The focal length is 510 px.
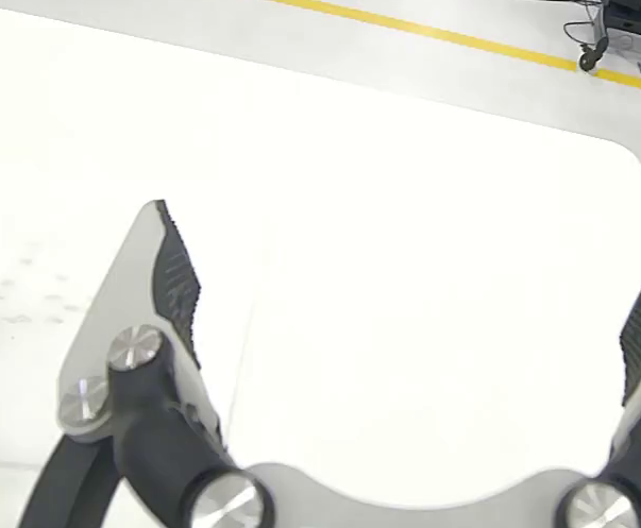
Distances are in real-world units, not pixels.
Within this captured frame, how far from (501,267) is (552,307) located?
0.047 m

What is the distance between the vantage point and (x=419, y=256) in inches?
15.07

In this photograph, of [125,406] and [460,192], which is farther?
[460,192]

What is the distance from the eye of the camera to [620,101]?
1.756 meters

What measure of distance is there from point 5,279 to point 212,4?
1.996 metres

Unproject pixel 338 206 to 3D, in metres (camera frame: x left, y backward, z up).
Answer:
(-0.018, -0.410, 0.047)

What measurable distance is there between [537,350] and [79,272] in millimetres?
309

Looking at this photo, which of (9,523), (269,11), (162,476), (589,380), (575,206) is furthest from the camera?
(269,11)

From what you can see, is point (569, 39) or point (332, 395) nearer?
point (332, 395)

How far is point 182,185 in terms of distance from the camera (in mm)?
416

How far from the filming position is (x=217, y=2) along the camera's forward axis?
2.030 metres

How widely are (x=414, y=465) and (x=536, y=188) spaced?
0.272m

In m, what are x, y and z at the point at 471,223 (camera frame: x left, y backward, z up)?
(-0.127, -0.407, 0.033)

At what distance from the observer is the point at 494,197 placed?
429 mm

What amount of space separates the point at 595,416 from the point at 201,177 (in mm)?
331

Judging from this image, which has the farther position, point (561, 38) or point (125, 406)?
point (561, 38)

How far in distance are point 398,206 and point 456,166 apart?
83 millimetres

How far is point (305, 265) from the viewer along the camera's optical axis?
37.3 cm

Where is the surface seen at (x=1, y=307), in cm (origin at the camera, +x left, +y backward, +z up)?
(19.3, -34.2, -2.6)

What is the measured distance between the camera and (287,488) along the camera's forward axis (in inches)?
2.65

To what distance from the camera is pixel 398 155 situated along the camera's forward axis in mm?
455

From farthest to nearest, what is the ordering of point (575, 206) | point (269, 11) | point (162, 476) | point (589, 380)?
1. point (269, 11)
2. point (575, 206)
3. point (589, 380)
4. point (162, 476)

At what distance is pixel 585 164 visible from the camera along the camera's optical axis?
466 mm
